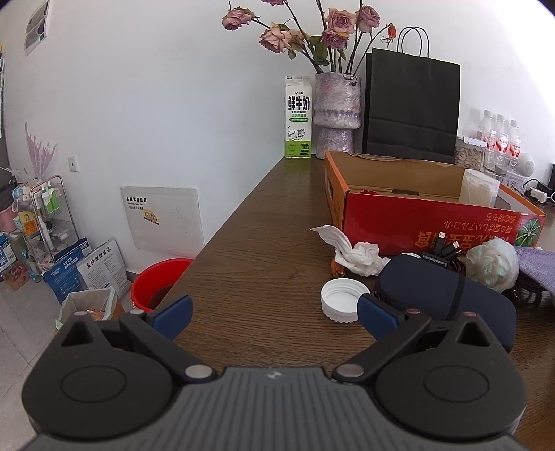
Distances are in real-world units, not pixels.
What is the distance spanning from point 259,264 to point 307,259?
52 millimetres

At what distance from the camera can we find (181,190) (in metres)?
0.964

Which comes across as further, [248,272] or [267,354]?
[248,272]

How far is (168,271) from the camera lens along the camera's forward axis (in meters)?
1.041

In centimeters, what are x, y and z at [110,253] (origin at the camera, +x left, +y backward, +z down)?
(88.4, -118.2, 11.1)

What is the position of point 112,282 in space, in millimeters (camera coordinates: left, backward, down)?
(872, -1173, 269)

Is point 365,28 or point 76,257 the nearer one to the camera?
point 365,28

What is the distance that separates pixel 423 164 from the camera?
16.58 inches

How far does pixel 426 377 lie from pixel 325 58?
0.695 meters

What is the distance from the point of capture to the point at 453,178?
16.58 inches

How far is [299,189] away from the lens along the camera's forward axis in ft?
1.539

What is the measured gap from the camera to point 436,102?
20.43 inches

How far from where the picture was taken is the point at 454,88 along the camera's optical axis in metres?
0.475

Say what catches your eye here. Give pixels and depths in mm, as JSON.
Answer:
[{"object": "dark blue case", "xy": [434, 288], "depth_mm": 178}, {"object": "white cap", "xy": [340, 302], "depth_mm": 195}, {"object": "crumpled tissue", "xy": [350, 252], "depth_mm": 233}, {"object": "black paper bag", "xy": [413, 111], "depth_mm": 554}, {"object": "milk carton", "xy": [297, 118], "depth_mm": 652}, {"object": "red bucket", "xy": [156, 281], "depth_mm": 1018}]

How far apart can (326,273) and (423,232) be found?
0.117 meters

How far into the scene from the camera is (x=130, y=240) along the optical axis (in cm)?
118.5

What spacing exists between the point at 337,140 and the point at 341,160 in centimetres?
23.7

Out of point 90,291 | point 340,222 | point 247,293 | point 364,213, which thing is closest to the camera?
point 247,293
